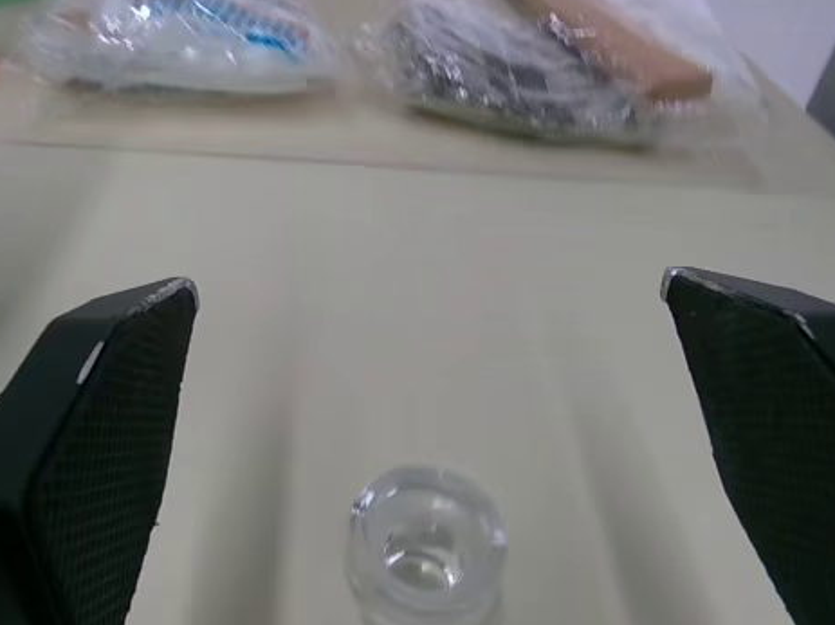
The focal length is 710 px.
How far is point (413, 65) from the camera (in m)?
0.295
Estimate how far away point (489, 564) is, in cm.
14.6
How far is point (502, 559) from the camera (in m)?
0.147
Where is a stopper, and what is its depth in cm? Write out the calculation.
Pixel: (426, 553)
Opposite edges: (347, 557), (505, 557)
Apparent span = 505 - 347 = 158 px
Physical span: about 3.3 cm
Depth = focal length * physical span / apparent span = 710 * 3.3 / 158 = 14.8 cm
